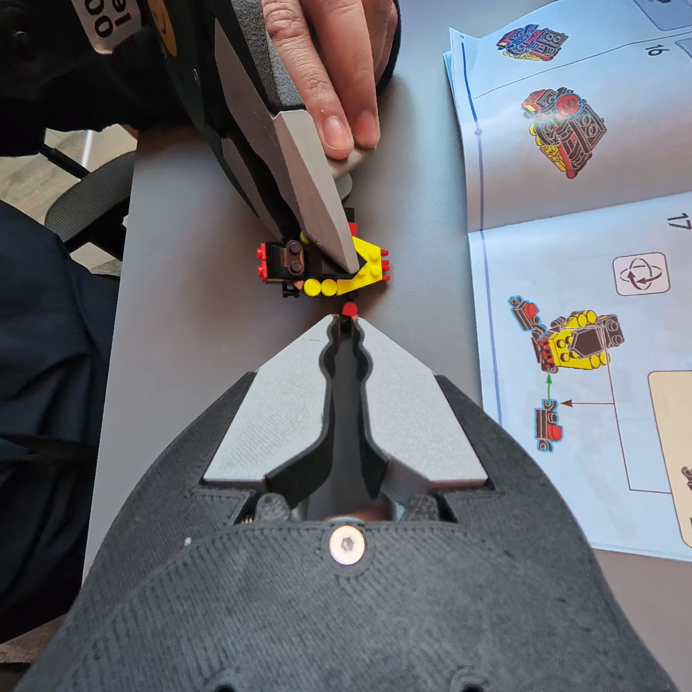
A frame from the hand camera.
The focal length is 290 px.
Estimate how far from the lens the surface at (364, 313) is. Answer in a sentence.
As far as I can tell, the surface at (364, 313) is 15.7 cm from the camera.
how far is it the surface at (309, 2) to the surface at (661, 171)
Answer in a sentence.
The real-world distance between the surface at (309, 2) and the surface at (661, 171) is approximately 15.4 cm.
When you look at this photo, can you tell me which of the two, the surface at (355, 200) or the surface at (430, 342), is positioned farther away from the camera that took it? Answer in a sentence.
Of the surface at (355, 200) and the surface at (430, 342), the more remote from the camera is the surface at (355, 200).
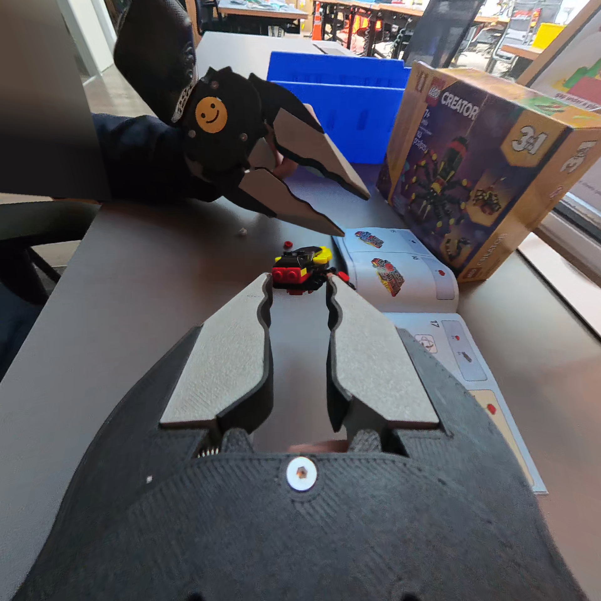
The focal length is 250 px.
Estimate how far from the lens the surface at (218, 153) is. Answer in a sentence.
As far as I can tell, the surface at (218, 153) is 20.8 cm from the camera.
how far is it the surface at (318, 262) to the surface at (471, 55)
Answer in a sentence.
The real-world distance between the surface at (318, 262) and the surface at (471, 55) is approximately 612.2 cm.
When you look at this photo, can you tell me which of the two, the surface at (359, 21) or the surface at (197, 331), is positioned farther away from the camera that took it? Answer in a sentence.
Of the surface at (359, 21) and the surface at (197, 331), the more remote from the camera is the surface at (359, 21).
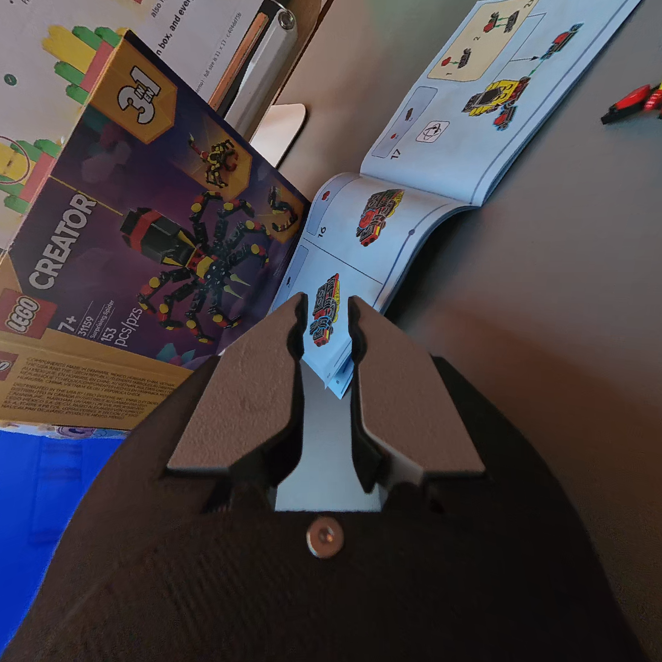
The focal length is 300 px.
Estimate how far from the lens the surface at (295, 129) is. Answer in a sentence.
As far as I can tell, the surface at (295, 129) is 30.3 cm from the camera.
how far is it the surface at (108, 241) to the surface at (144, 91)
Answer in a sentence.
The real-world distance between the surface at (108, 241) and the surface at (144, 91) is approximately 7.5 cm.
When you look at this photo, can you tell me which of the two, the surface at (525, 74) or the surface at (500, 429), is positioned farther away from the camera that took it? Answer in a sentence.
Of the surface at (525, 74) and the surface at (500, 429), the more remote from the camera is the surface at (525, 74).
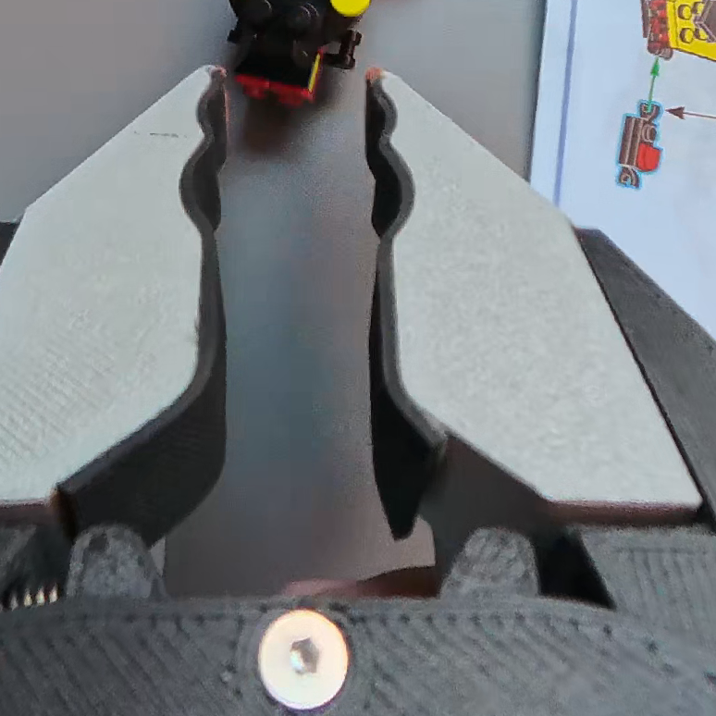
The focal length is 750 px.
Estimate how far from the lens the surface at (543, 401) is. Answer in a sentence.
As far as I can tell, the surface at (543, 401) is 7.8 cm from the camera.
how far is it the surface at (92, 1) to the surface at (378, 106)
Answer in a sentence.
The real-world distance between the surface at (92, 1) and the surface at (378, 106) is approximately 8.6 cm.
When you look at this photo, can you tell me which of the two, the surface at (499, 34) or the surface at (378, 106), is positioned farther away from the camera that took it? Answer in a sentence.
Of the surface at (499, 34) and the surface at (378, 106), the more remote from the camera is the surface at (499, 34).
